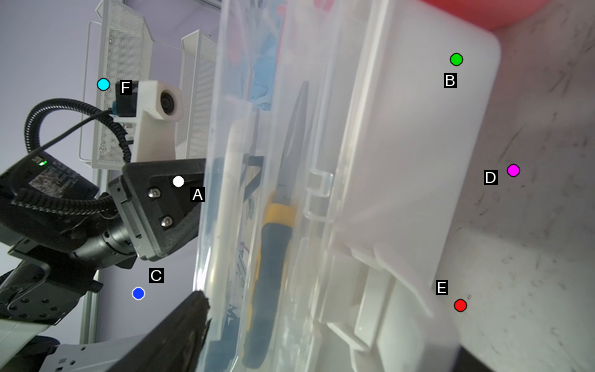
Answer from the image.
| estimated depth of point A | 0.172 m |
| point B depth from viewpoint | 0.080 m |
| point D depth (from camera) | 0.117 m |
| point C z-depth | 0.618 m |
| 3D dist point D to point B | 0.081 m |
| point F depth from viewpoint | 0.469 m |
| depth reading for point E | 0.134 m |
